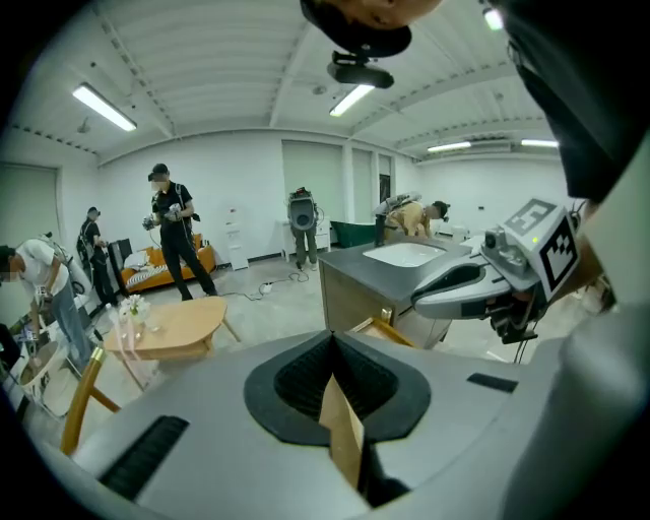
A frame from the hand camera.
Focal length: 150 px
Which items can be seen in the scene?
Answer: A wooden table with flowers, an orange sofa, a grey counter with a white sink, a gripper with a black-and-white marker, and ceiling lights.
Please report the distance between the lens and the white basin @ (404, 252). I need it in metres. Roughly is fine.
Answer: 0.8
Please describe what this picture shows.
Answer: A wide-angle view from a gripper shows a large white-walled room in which several people are working among pieces of furniture.
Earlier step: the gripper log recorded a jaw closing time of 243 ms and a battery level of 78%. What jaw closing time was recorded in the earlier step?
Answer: 243 ms
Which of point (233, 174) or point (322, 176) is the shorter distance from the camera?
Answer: point (233, 174)
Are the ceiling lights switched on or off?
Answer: Switched on
